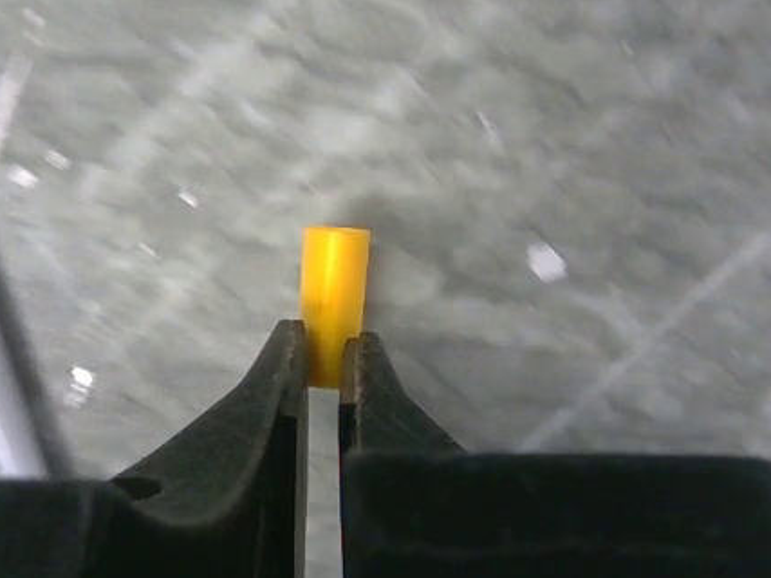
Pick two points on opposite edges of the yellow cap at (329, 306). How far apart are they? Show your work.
Actual size ~ 1.2 cm
Edges: (303, 305), (362, 309)
Size in the image = sqrt((362 - 303)**2 + (309 - 305)**2) = 59 px
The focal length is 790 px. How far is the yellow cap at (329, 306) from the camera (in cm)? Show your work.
Depth = focal length * actual size / size in the image = 790 * 1.2 / 59 = 16.1 cm
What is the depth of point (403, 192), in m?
0.163
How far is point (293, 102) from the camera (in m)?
0.161
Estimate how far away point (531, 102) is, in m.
0.158
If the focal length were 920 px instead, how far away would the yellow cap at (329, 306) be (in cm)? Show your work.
Depth = focal length * actual size / size in the image = 920 * 1.2 / 59 = 18.7 cm
